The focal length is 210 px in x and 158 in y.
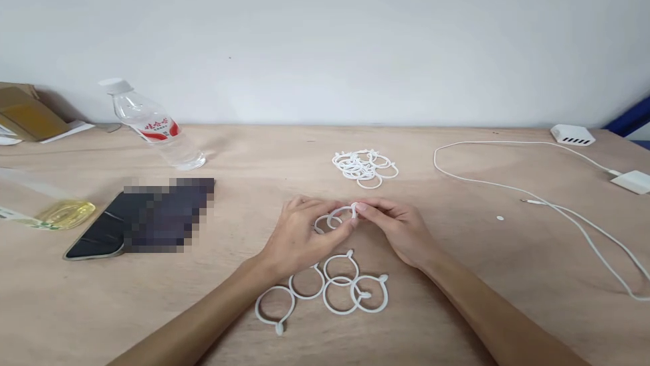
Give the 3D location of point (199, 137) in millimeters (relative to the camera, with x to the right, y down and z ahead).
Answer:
(-333, -158, 527)

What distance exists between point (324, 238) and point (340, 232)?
0.065ft

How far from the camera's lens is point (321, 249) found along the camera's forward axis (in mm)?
238

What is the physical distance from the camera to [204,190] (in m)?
0.396

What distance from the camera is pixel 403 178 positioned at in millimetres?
405

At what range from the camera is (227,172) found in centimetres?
42.4

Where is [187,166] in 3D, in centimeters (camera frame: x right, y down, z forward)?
(-30.2, -4.9, 44.7)

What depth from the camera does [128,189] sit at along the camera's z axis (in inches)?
13.74

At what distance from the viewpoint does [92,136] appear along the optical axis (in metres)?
0.548

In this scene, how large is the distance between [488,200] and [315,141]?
0.372m

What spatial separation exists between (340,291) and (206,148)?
0.481m

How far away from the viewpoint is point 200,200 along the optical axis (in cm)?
39.0

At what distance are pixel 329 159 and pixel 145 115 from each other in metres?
0.350

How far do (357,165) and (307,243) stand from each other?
0.232 m

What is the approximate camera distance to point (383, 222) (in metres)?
0.259

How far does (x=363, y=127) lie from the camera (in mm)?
551

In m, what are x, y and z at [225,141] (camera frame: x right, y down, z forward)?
(-0.259, -0.145, 0.522)
